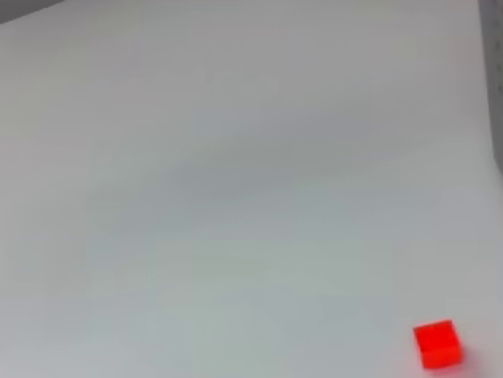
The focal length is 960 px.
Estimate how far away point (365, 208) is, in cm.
47.5
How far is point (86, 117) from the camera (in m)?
0.61
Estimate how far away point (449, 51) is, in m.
0.55
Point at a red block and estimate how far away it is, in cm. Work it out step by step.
Pixel: (440, 348)
Endpoints: (433, 324), (445, 368)
Apparent span = sqrt((445 - 433)^2 + (368 - 324)^2) = 46 px
Actual span: about 1.8 cm
Distance from the camera = focal length * actual span / apparent span = 960 * 1.8 / 46 = 37.6 cm
